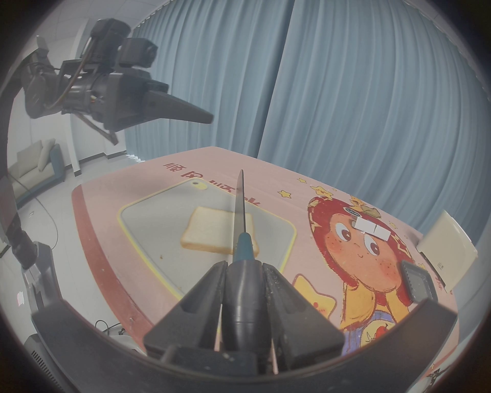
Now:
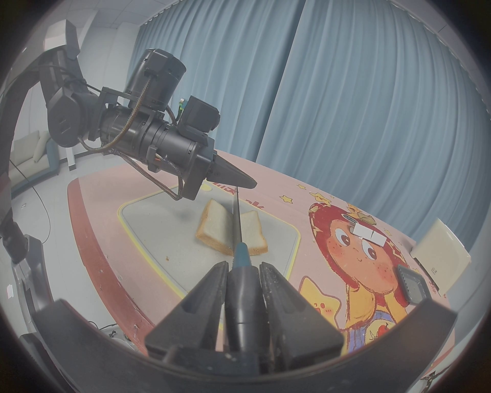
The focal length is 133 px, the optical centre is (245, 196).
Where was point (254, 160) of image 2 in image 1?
[255, 156]
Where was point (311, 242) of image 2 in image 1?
[308, 238]
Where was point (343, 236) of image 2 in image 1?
[343, 231]
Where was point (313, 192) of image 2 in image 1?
[314, 185]
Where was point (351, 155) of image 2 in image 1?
[354, 146]
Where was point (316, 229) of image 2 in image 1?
[314, 225]
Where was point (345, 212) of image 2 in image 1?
[347, 205]
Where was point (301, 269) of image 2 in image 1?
[295, 267]
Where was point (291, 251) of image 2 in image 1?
[286, 248]
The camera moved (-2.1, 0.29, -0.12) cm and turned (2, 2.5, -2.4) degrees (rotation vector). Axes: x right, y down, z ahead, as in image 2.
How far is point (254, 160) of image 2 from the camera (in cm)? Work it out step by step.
In image 1: (255, 156)
Lens distortion: small
Without the rotation = (255, 156) rotated by (-2, -2.5, 2.4) degrees = (251, 161)
Disparity in x = 251 - 254 = -3 px, too small to triangulate
Depth by eye ≈ 109.3 cm
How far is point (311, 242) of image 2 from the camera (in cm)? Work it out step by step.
In image 1: (308, 238)
Lens distortion: too large to triangulate
Depth by eye ≈ 21.7 cm
